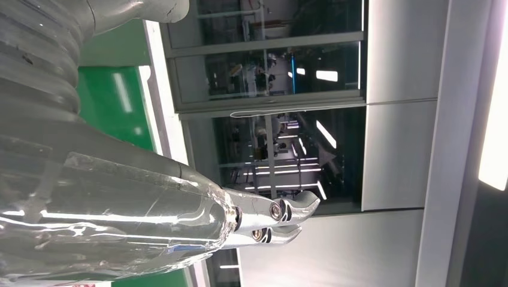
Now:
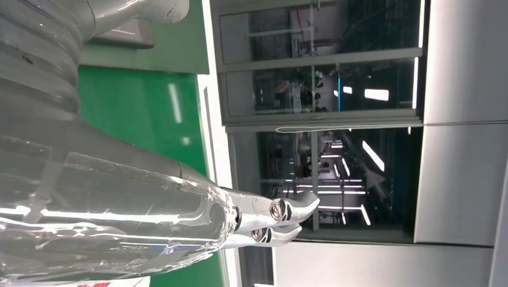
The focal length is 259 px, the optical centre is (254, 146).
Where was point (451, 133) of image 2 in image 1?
[389, 111]
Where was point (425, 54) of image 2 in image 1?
[366, 38]
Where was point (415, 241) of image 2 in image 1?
[362, 210]
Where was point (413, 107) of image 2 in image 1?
[358, 88]
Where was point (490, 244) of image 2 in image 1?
[421, 206]
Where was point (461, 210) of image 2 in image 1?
[400, 179]
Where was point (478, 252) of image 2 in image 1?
[412, 214]
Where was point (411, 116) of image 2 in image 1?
[356, 96]
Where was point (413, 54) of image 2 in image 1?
[356, 38]
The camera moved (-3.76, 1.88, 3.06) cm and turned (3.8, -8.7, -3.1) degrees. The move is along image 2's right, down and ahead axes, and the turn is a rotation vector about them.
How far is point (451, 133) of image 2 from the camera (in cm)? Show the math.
In image 1: (389, 111)
Lens distortion: small
With the camera's turn undone = (389, 111) rotated by (-3.8, 8.7, 3.1) degrees = (444, 135)
Disparity in x = 444 - 451 = -7 px, too small to triangulate
Depth ≈ 252.6 cm
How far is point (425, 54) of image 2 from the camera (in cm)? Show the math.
In image 1: (366, 38)
Lens distortion: small
With the camera's turn undone = (366, 38) rotated by (-3.8, 8.7, 3.1) degrees = (418, 57)
Disparity in x = 418 - 425 = -7 px, too small to triangulate
Depth ≈ 244.3 cm
